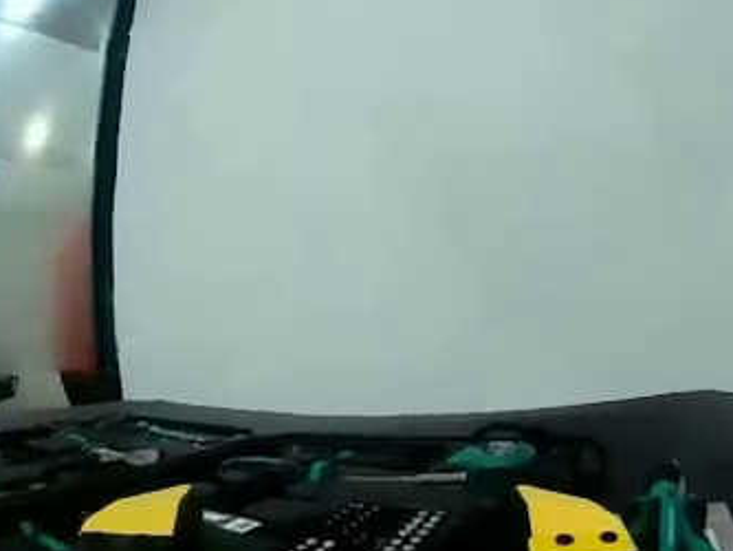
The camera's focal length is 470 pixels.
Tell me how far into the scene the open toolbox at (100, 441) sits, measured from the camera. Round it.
0.39 m.
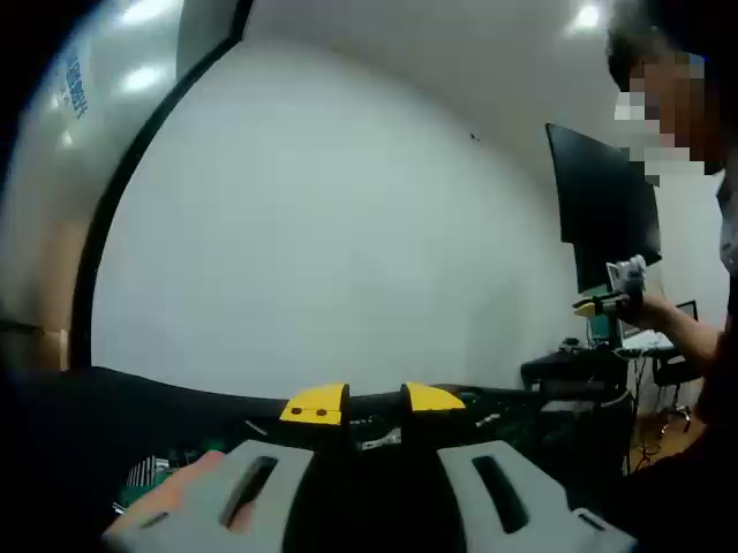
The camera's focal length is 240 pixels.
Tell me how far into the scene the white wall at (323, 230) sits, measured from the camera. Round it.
0.75 m.
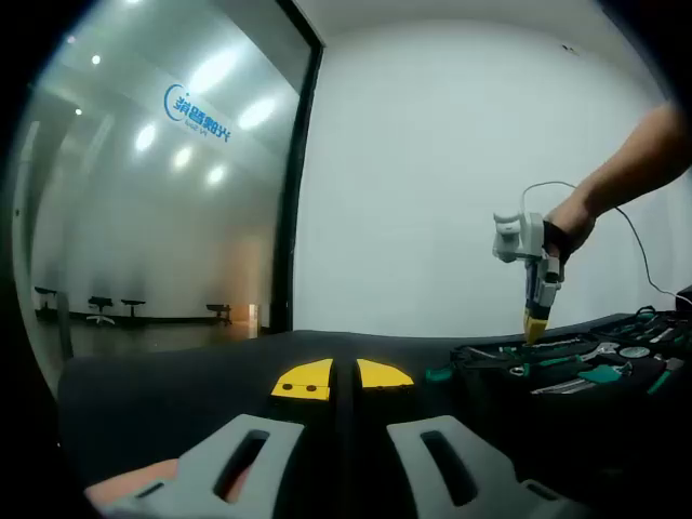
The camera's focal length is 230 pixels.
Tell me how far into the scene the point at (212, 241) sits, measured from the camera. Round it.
0.50 m.
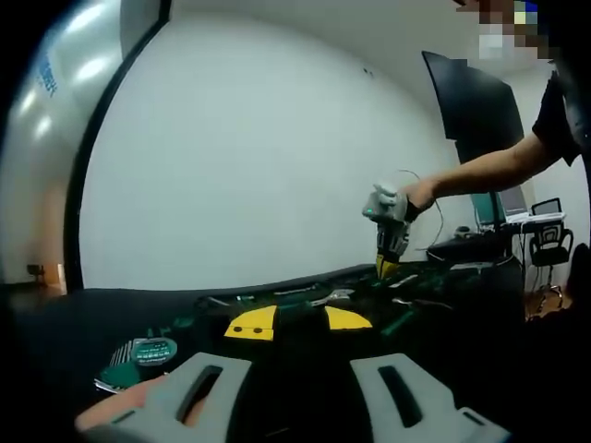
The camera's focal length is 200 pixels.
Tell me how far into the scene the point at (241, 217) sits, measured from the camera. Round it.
0.66 m.
